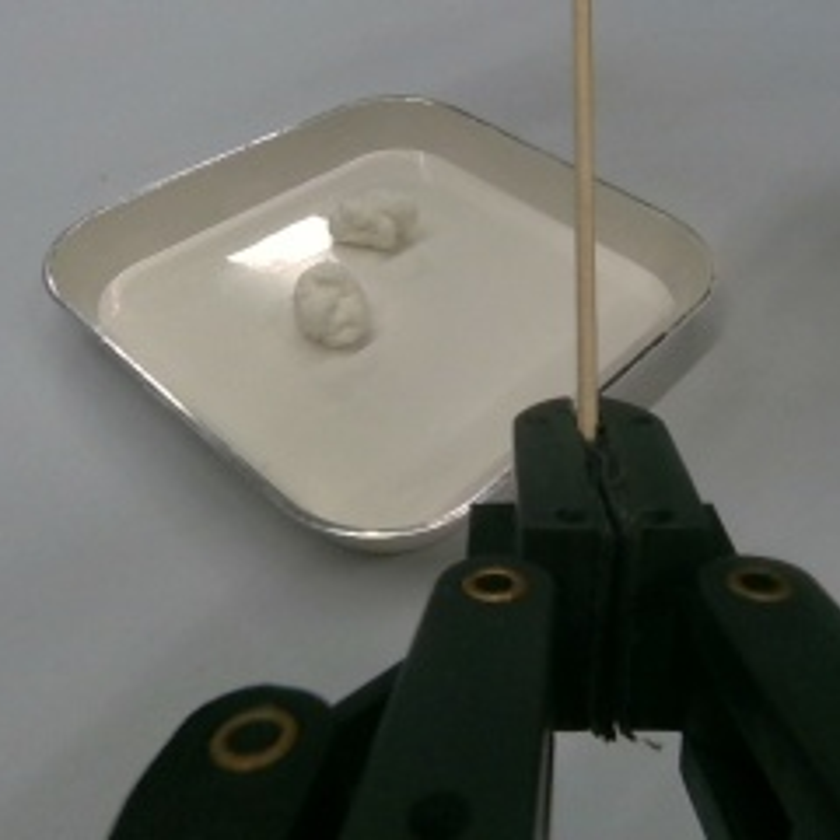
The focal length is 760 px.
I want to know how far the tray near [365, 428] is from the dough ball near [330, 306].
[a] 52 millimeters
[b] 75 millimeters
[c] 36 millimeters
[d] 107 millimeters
c
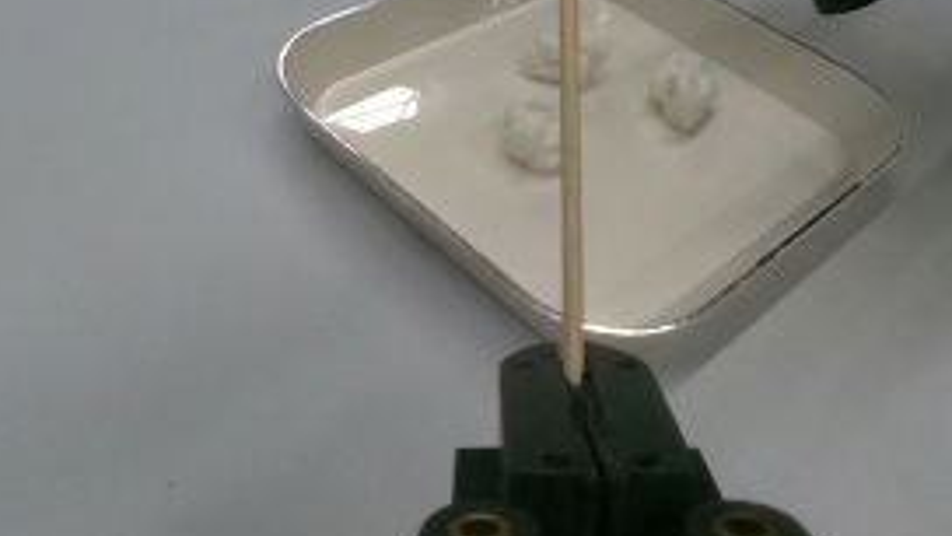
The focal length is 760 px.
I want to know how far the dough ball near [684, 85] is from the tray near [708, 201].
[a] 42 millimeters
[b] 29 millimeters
a
